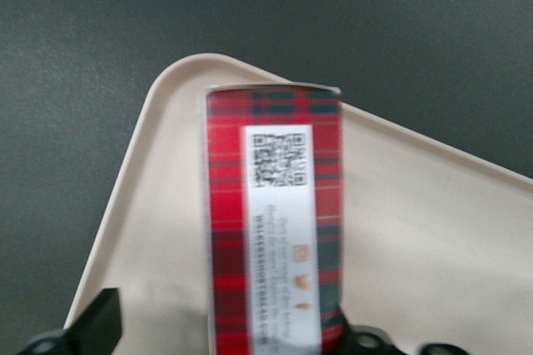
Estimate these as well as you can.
Work out how much the end effector should move sideways and vertically to point at the tray near (426,246).
125 mm to the right and 1 mm up in the gripper frame.
Estimate the gripper-frame move that brings the fingertips to the box near (273,256).
22 mm to the right, 38 mm up and 52 mm back in the gripper frame.
The tray near (426,246): how far in front of the fingers, along the direction the hand points?
I'd say 55 mm.
